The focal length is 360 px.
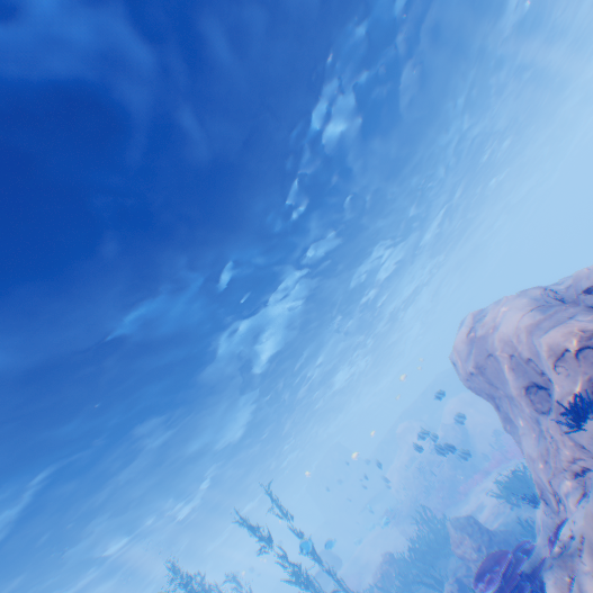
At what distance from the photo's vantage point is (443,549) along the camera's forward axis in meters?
15.6

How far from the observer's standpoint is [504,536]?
40.4 ft

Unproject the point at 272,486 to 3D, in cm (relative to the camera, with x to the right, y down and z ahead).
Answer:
(-305, 2394, 4376)

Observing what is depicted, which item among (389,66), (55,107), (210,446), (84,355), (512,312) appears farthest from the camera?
(210,446)

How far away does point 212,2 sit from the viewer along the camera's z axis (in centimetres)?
758

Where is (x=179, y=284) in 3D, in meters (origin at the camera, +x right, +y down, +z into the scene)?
(-3.75, -0.36, 11.34)

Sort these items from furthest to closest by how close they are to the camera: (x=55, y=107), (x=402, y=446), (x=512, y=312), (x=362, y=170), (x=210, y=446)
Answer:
(x=402, y=446)
(x=210, y=446)
(x=362, y=170)
(x=512, y=312)
(x=55, y=107)

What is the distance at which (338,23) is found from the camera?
10.4m

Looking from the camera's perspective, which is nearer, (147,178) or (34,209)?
(34,209)

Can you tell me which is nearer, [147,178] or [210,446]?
[147,178]

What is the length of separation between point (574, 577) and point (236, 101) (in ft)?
35.1

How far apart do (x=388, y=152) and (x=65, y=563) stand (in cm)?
2440

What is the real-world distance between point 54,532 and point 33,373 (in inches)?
380

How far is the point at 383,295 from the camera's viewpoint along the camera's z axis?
29751 mm

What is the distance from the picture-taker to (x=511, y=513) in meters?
14.1

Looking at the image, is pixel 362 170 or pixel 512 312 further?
pixel 362 170

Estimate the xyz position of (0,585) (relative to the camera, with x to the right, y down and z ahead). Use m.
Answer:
(-11.80, 11.53, 13.19)

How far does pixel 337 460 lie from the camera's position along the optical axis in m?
47.1

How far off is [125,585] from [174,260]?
27229mm

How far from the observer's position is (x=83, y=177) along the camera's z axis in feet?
24.5

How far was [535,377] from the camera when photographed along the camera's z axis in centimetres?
734

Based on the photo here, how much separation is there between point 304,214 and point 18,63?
986cm

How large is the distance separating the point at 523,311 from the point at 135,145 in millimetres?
8970
